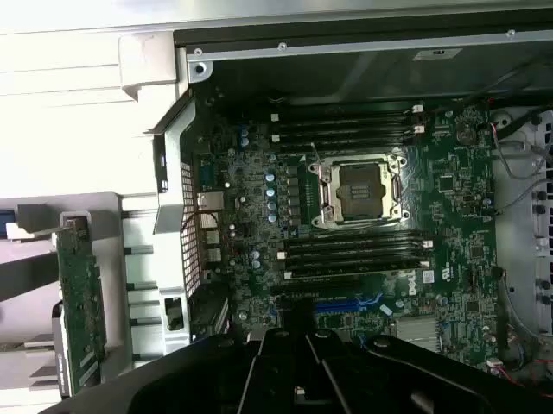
1. camera to pixel <92, 135> distance pls
Give it in cm. Answer in a sentence.
The camera is 36.4 cm from pixel <92, 135>.
2. camera to pixel <527, 111> distance pls
Give it in cm. Answer in a sentence.
The camera is 37.1 cm from pixel <527, 111>.
3. camera to pixel <505, 337> distance pls
Give it in cm. Answer in a sentence.
The camera is 36.1 cm from pixel <505, 337>.
4. camera to pixel <139, 143> distance pls
Give it in cm. Answer in a sentence.
The camera is 36.4 cm from pixel <139, 143>.
5. camera to pixel <270, 279> distance pls
Give it in cm. Answer in a sentence.
The camera is 35.4 cm from pixel <270, 279>.
6. camera to pixel <400, 329> distance pls
Give it in cm. Answer in a sentence.
The camera is 35.4 cm from pixel <400, 329>.
7. Does pixel <406, 103> lie beyond 80 cm of the camera? (Y/N)
N
